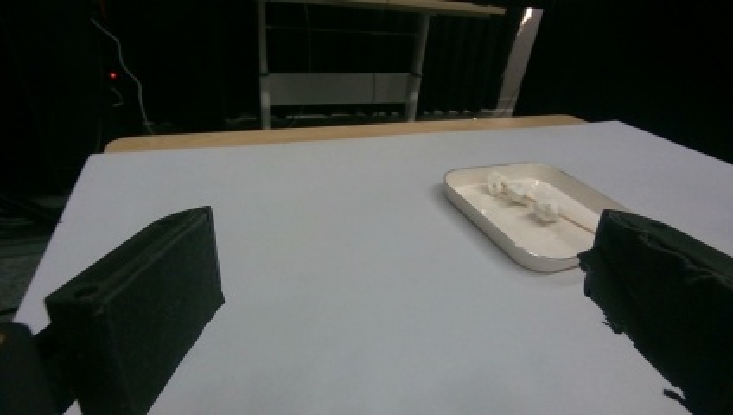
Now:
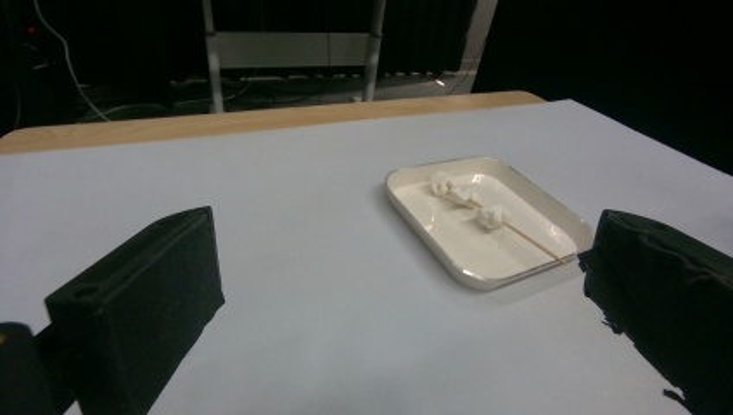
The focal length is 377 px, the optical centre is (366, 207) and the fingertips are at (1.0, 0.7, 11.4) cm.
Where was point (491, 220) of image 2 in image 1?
[548, 212]
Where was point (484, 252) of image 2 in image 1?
[543, 241]
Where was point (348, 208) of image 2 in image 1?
[409, 202]
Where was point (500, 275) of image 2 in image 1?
[565, 255]
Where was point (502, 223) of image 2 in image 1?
[558, 216]
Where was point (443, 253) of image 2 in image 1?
[506, 238]
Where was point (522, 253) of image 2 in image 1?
[581, 242]
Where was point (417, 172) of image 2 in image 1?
[473, 173]
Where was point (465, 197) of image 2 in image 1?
[521, 194]
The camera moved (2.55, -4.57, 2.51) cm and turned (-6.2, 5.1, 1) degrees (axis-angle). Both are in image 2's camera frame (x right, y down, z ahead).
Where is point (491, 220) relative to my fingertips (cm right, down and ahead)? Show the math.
In image 1: (548, 212)
Lens distortion: small
With the camera's turn undone = (548, 212) rotated by (6.2, -5.1, -1) degrees = (509, 169)
Shift in y = 169 − 220 = -51 px
Pixels from centre = 169 − 207 = -38 px
Depth = (focal length × move down − pixels from centre × move ahead) ÷ shift = (377 × (-4.57) − (-38) × 2.51) ÷ (-51) = (-1722.89 − (-95.38)) ÷ (-51) = -1627.51 ÷ (-51) = 31.9 cm
Right of the camera = (x − centre x) × depth ÷ focal length = (491 − 366) × 31.9 ÷ 377 = 10.6 cm
Down from the camera = (y − centre y) × depth ÷ focal length = (220 − 207) × 31.9 ÷ 377 = 1.1 cm
Offset = (right, down, depth) − fingertips = (10.6, 1.1, 31.9) − (1.0, 0.7, 11.4) = (9.6, 0.4, 20.5) cm
Between the fingers? no
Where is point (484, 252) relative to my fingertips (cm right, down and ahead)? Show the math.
In image 1: (543, 241)
Lens distortion: small
With the camera's turn undone = (543, 241) rotated by (6.2, -5.1, -1) degrees = (503, 197)
Shift in y = 197 − 252 = -55 px
Pixels from centre = 197 − 207 = -10 px
Depth = (focal length × move down − pixels from centre × move ahead) ÷ shift = (377 × (-4.57) − (-10) × 2.51) ÷ (-55) = (-1722.89 − (-25.1)) ÷ (-55) = -1697.79 ÷ (-55) = 30.9 cm
Right of the camera = (x − centre x) × depth ÷ focal length = (484 − 366) × 30.9 ÷ 377 = 9.7 cm
Down from the camera = (y − centre y) × depth ÷ focal length = (252 − 207) × 30.9 ÷ 377 = 3.7 cm
Offset = (right, down, depth) − fingertips = (9.7, 3.7, 30.9) − (1.0, 0.7, 11.4) = (8.7, 3.0, 19.5) cm
Between the fingers? no
